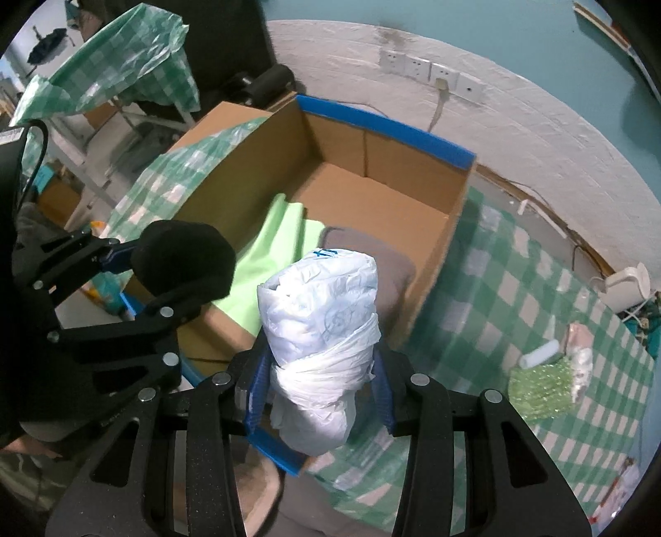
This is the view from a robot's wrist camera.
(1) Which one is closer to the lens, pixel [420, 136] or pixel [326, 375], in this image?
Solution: pixel [326, 375]
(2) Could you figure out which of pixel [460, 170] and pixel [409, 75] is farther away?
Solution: pixel [409, 75]
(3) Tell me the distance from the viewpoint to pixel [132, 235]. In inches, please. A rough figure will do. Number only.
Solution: 14
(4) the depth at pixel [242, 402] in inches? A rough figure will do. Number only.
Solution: 3
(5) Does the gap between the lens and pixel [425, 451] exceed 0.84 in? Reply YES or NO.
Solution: YES
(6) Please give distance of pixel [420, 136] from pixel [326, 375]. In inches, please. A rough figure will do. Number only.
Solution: 9
